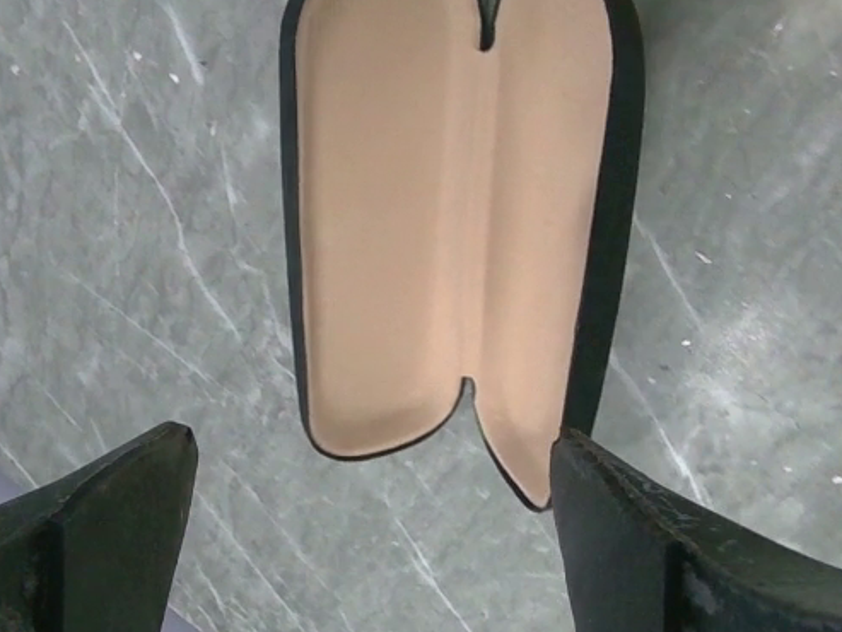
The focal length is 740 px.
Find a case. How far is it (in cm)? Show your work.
Location: (463, 108)
Edges: (284, 203), (627, 240)
Span in pixels = √((627 - 284)² + (240 - 203)²) = 345 px
Real span ≈ 9.3 cm
Depth = focal length · real span / span in pixels = 740 · 9.3 / 345 = 19.9 cm
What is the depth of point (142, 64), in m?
0.257
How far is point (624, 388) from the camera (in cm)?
25.2
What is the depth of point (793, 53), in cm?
18.3
